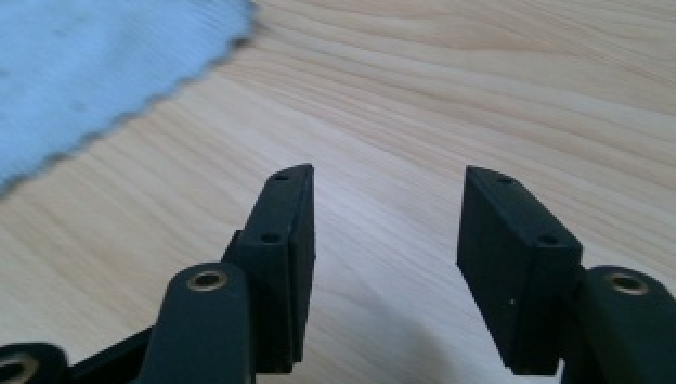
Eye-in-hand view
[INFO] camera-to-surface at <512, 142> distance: 16.2 cm
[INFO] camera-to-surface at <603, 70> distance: 18.1 cm
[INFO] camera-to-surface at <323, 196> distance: 15.1 cm
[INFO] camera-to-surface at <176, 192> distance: 15.5 cm
